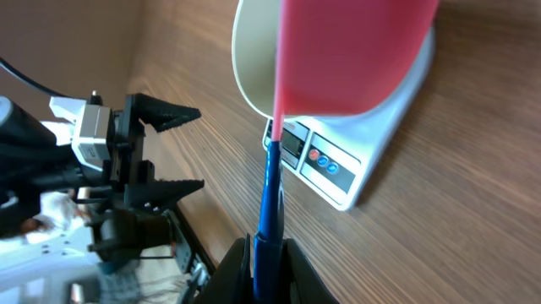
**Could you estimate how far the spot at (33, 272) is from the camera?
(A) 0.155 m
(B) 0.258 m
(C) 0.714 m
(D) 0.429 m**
(D)

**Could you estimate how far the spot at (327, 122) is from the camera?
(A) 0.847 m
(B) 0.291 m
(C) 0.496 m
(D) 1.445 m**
(B)

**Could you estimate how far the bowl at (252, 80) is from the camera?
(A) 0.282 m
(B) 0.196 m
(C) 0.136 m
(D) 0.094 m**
(A)

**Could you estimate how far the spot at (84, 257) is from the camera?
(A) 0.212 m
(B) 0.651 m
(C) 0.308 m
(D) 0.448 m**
(D)

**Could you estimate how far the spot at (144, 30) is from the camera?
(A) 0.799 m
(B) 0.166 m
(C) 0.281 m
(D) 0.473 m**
(A)

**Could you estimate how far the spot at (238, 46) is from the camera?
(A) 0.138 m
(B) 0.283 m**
(B)

